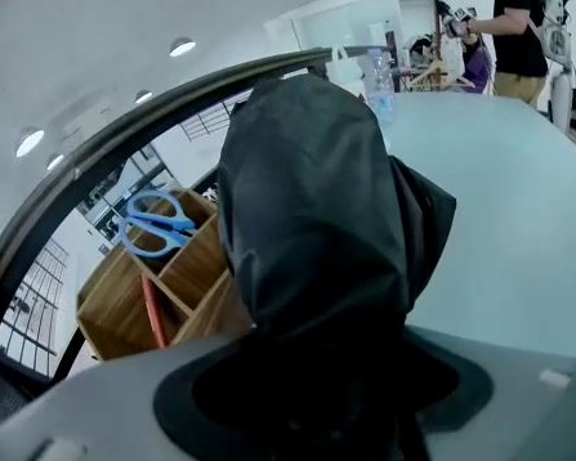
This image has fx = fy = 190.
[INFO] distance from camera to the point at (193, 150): 7216 mm
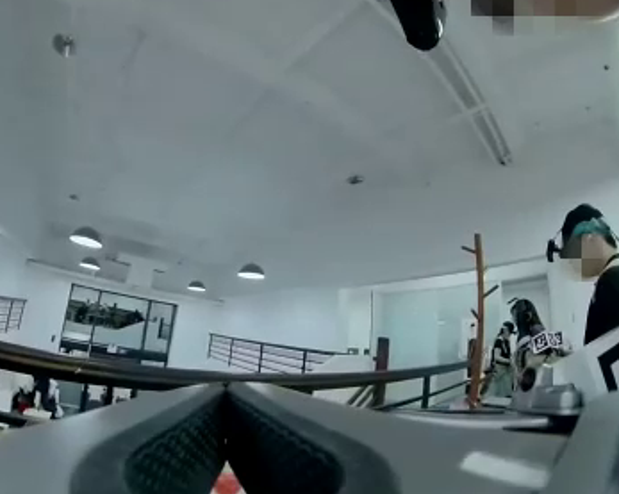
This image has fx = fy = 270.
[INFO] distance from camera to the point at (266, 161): 3940 mm
